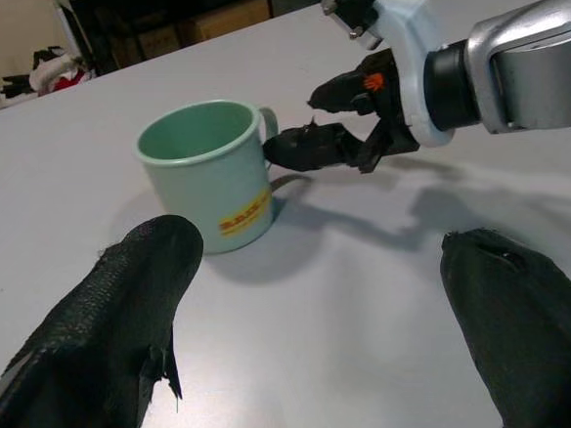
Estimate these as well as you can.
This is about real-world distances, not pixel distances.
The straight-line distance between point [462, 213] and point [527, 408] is 221 millimetres.
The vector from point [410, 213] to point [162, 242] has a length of 227 millimetres.
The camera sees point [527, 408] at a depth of 71 millimetres.
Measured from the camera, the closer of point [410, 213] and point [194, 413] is point [194, 413].
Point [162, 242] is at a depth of 85 millimetres.
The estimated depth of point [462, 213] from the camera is 274 millimetres.
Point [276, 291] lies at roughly 243 millimetres from the camera.
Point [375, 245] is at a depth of 263 millimetres.
